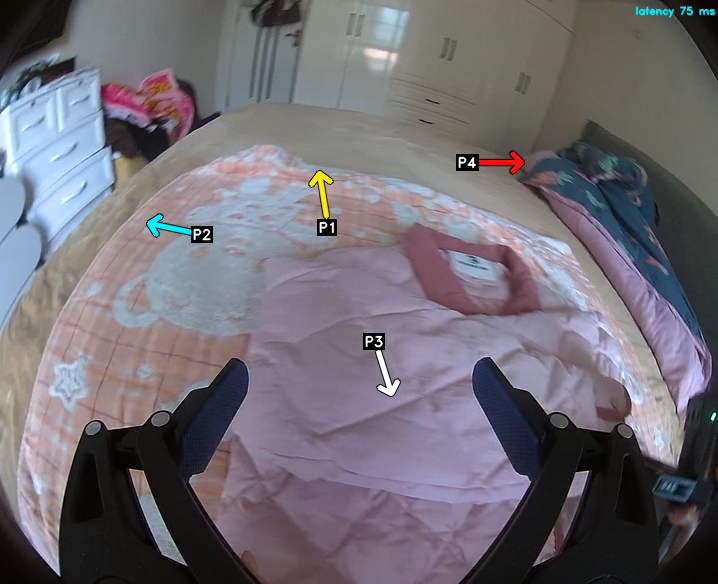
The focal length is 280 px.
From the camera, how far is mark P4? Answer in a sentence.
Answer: The z-distance from the camera to mark P4 is 53.1 inches.
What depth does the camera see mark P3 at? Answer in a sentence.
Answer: The range from the camera to mark P3 is 7.4 inches.
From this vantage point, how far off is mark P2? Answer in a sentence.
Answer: In camera coordinates, mark P2 has a depth of 13.0 inches.
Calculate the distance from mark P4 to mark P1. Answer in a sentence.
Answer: The real-world distance between mark P4 and mark P1 is approximately 57.6 inches.
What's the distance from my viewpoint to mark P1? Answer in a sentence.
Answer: The camera's distance to mark P1 comes out to 19.9 inches.
